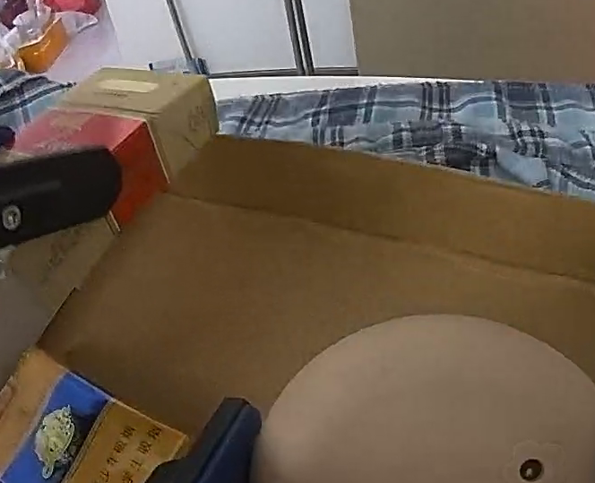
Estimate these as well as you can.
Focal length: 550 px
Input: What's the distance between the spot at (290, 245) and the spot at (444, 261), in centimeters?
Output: approx. 6.5 cm
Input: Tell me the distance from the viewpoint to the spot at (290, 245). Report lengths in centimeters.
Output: approx. 23.4 cm
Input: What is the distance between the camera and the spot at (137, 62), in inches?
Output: approx. 71.5 in
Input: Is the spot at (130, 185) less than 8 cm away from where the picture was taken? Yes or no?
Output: no
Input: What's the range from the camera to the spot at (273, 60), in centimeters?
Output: approx. 166.7 cm
